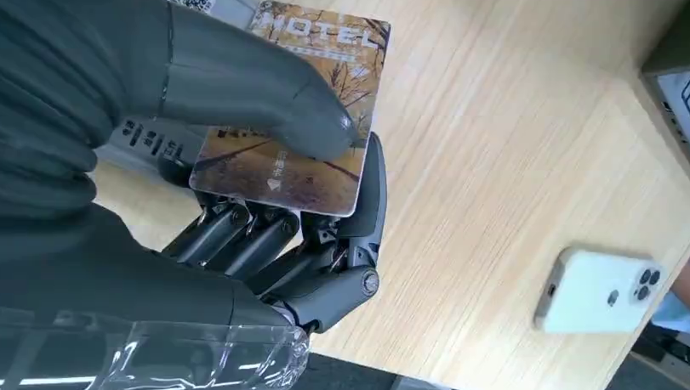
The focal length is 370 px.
<question>Depth estimate for the spot at [396, 172], please.
A) 1014 millimeters
B) 606 millimeters
C) 363 millimeters
D) 217 millimeters</question>
<answer>D) 217 millimeters</answer>
<question>From the camera, how far is the card near [279, 176]?
A) 55 millimeters
B) 120 millimeters</question>
<answer>B) 120 millimeters</answer>
<question>How do the spot at [524, 162] and the spot at [652, 126] compare, which is closer to the camera?
A) the spot at [652, 126]
B) the spot at [524, 162]</question>
<answer>B) the spot at [524, 162]</answer>
<question>Is the spot at [547, 210] further away from the camera than the spot at [329, 186]?
A) No
B) Yes</question>
<answer>B) Yes</answer>
<question>Which is further into the scene, the spot at [362, 321] or the spot at [237, 161]?
A) the spot at [362, 321]
B) the spot at [237, 161]</question>
<answer>A) the spot at [362, 321]</answer>
